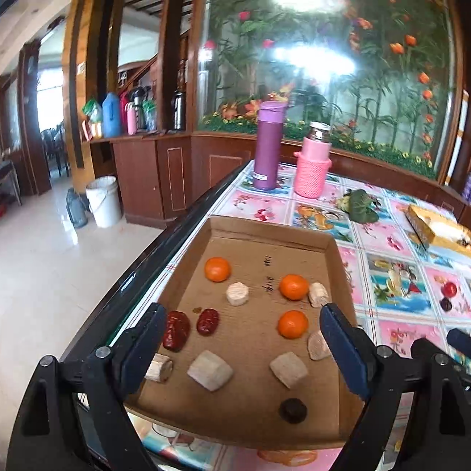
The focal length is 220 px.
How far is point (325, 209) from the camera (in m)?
0.49
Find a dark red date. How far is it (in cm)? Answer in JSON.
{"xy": [207, 322], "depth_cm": 22.0}
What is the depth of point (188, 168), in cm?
149.0
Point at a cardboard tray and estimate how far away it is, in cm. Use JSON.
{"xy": [240, 414], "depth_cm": 15.7}
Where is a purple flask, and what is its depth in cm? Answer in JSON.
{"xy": [272, 112], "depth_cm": 43.4}
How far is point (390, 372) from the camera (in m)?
0.06
